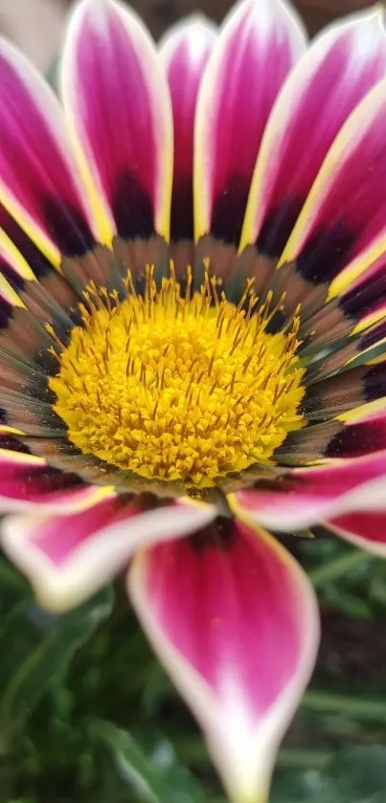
[request] What's the range from the camera to the flower disc florets, in centimeters? No need to be exact.
[reply] 12
[request] What is the distance between the camera and pixel (65,444), in centimeters? No need to be exact.
[reply] 12
[request] Quick one: depth of the magenta petal at (183,93), in centimeters? No need to be exact.
[reply] 12
[request] What's the z-distance of pixel (116,118) from the camera, in centimeters? No need to be exact.
[reply] 12
[request] Depth reading at pixel (267,44), in centimeters? No need to be exact.
[reply] 12
[request] How far back from the lens is pixel (81,125), in centimeters? No need to be exact.
[reply] 12
